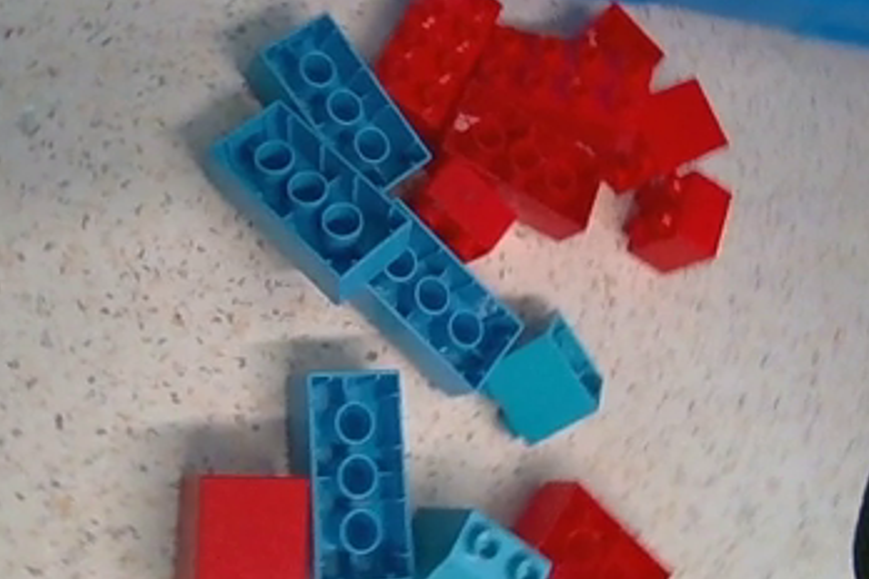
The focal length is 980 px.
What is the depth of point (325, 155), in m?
0.321
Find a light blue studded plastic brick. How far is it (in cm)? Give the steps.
Location: (543, 385)
Edge pixels: (518, 346), (570, 425)
Span in pixels = sqrt((570 - 518)^2 + (425 - 346)^2) = 95 px
Real span ≈ 3.2 cm
Depth = focal length * real span / span in pixels = 980 * 3.2 / 95 = 33.0 cm
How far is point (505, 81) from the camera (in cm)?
36.1
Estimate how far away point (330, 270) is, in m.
0.295
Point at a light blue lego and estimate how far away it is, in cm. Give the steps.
Location: (310, 71)
Edge pixels: (282, 39), (391, 185)
Span in pixels = sqrt((391 - 282)^2 + (185 - 39)^2) = 182 px
Real span ≈ 6.4 cm
Depth = focal length * real span / span in pixels = 980 * 6.4 / 182 = 34.5 cm
